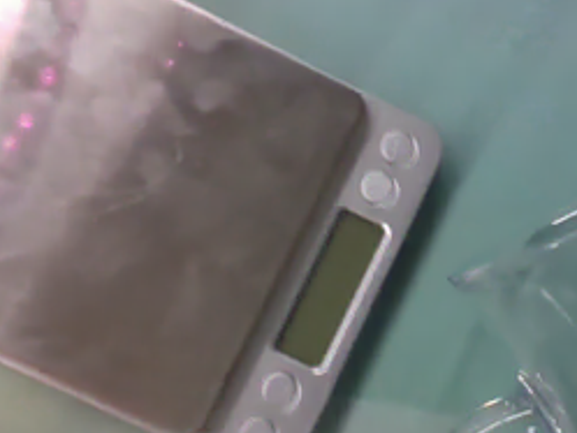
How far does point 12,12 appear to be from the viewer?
287mm

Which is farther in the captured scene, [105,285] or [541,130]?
[541,130]

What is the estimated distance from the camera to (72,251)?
27.6 centimetres

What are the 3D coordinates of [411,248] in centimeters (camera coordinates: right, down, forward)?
(3.4, 0.9, 29.3)

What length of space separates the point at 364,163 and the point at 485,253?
44 millimetres

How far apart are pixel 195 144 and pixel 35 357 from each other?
66mm

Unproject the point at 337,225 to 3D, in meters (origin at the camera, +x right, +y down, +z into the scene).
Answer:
(0.013, 0.002, 0.281)

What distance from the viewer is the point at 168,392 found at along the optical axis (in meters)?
0.273

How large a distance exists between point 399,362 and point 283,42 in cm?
9.6

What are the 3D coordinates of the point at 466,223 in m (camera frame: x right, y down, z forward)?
(0.050, 0.002, 0.294)

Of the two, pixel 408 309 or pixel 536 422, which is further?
pixel 408 309

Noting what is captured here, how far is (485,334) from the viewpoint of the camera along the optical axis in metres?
0.284

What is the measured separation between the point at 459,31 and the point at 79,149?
11.1cm

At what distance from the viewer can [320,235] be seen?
28.1cm

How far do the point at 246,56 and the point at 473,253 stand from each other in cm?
8.3

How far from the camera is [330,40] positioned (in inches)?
11.88

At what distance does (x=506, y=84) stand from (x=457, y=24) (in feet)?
0.075

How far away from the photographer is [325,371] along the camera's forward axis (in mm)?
277

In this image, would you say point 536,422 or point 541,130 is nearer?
point 536,422

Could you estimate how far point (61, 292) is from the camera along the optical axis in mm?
275

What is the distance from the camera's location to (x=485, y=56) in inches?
11.87
